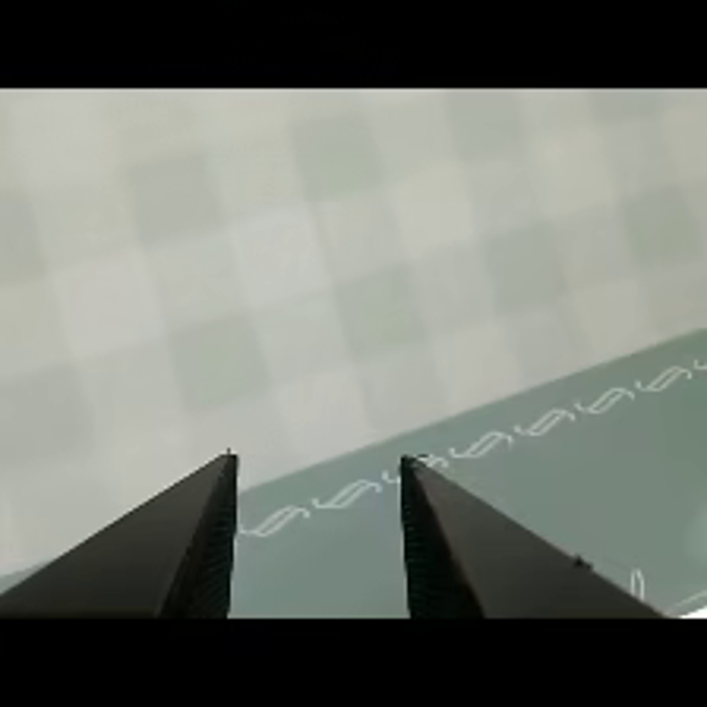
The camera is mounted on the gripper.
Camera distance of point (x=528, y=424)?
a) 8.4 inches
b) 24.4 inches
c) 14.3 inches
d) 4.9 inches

c

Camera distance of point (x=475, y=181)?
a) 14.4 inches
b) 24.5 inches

a

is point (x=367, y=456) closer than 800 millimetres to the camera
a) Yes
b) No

a

